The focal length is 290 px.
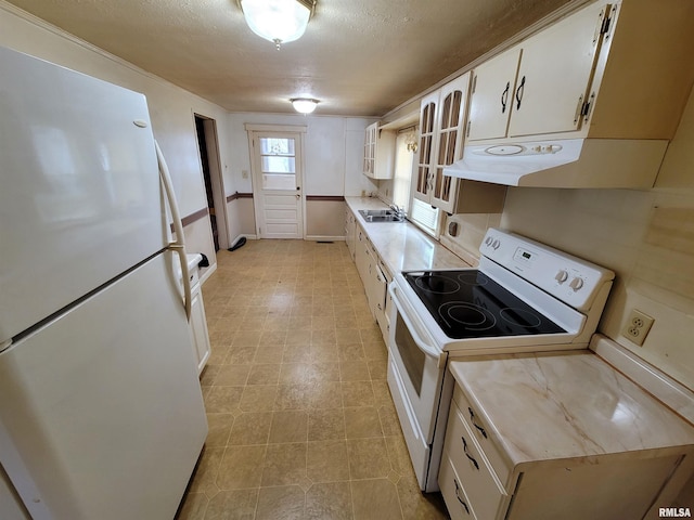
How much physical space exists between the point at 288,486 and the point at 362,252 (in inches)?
98.4

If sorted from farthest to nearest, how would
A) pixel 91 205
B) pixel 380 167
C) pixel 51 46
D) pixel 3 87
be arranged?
pixel 380 167, pixel 51 46, pixel 91 205, pixel 3 87

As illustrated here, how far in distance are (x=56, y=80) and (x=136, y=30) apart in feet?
4.59

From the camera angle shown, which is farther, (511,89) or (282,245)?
(282,245)

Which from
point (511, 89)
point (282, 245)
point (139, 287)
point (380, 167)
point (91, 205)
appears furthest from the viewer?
point (282, 245)

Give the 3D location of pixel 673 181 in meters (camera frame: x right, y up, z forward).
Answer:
(1.04, 0.25, 0.91)

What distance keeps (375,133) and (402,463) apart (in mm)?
3880

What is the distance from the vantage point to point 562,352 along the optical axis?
116 cm

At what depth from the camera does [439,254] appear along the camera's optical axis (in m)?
2.34

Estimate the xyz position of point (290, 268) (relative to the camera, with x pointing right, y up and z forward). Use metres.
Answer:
(-0.85, -0.12, 4.27)

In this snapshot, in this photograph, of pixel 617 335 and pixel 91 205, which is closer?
pixel 91 205

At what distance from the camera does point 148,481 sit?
3.51 feet

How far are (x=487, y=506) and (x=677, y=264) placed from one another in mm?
988

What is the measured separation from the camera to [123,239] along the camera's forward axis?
3.08 feet

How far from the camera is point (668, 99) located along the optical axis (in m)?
0.89

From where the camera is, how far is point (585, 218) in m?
1.22

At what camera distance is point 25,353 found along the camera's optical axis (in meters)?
0.64

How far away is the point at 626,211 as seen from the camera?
1.05m

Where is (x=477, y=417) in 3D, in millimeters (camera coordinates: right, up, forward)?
(455, -549, 994)

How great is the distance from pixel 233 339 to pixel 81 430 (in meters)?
1.86

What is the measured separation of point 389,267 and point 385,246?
19.9 inches

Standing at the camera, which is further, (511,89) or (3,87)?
(511,89)

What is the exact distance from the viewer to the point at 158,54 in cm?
208
